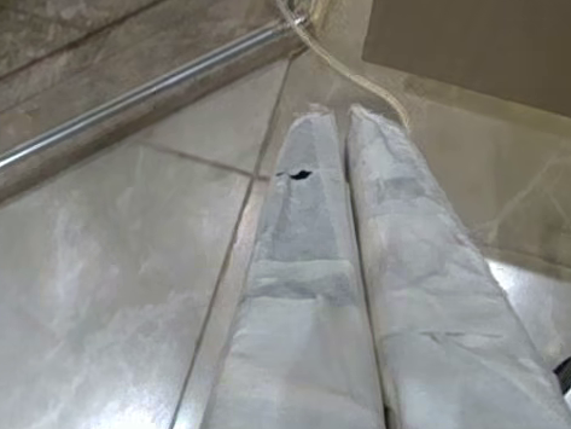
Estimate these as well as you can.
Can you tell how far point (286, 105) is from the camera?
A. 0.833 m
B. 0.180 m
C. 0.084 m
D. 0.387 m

A

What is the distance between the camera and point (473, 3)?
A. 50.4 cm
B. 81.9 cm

A

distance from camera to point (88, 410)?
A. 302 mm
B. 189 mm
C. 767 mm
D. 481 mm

C

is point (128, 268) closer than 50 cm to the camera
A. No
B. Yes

A

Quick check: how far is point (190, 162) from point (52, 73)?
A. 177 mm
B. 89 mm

A

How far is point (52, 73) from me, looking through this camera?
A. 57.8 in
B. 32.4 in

B

